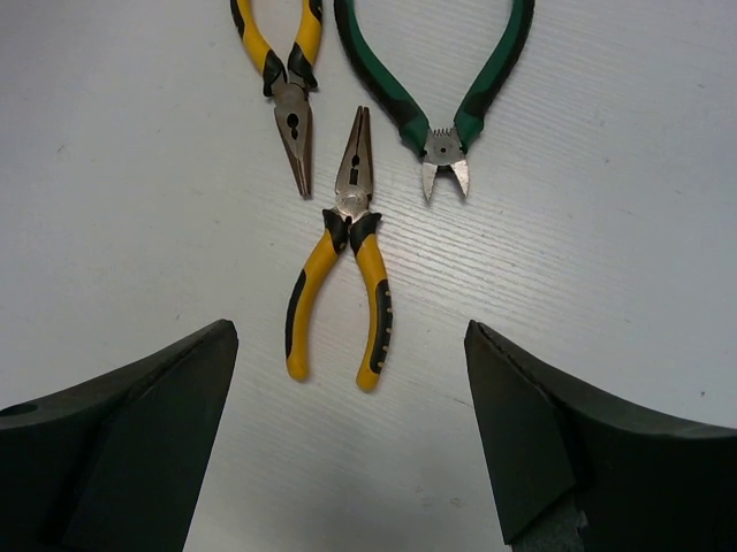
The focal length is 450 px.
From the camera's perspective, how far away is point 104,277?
0.279m

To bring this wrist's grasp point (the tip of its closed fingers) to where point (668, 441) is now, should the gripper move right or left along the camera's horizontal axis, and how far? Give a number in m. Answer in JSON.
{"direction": "right", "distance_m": 0.041}

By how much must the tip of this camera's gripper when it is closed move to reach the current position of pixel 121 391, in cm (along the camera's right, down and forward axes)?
(-4.2, 0.5, -6.3)

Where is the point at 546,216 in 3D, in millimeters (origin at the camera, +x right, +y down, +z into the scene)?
(99, -37, 251)

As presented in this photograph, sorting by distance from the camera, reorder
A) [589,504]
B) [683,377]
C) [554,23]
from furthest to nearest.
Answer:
1. [554,23]
2. [683,377]
3. [589,504]

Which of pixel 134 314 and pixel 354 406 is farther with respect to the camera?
pixel 134 314

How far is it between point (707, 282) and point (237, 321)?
258 millimetres

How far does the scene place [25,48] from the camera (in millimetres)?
311

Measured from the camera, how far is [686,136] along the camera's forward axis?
24.8 cm

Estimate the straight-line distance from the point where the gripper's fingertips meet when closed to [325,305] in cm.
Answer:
11.1

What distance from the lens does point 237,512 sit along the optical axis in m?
0.249

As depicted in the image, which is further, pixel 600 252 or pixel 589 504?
pixel 600 252

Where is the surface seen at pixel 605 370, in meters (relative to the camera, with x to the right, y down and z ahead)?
(0.124, 0.046, 0.236)

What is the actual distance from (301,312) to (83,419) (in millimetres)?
175

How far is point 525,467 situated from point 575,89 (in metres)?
0.240

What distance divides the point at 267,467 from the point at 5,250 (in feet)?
0.732

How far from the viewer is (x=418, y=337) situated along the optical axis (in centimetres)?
25.0

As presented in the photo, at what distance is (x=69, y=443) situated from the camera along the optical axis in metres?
0.067

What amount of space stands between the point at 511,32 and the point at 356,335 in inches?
7.64

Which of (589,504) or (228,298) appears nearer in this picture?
(589,504)

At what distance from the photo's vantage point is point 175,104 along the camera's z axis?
0.952ft

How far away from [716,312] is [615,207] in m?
0.074

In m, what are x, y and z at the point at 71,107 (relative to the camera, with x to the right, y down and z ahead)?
(-0.200, -0.118, 0.300)

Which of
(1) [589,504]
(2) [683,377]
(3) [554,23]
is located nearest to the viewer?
(1) [589,504]

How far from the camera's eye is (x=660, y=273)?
0.784ft

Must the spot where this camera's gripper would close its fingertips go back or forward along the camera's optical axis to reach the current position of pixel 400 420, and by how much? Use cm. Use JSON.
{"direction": "forward", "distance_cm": 9.5}

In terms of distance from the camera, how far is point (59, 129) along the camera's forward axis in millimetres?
299
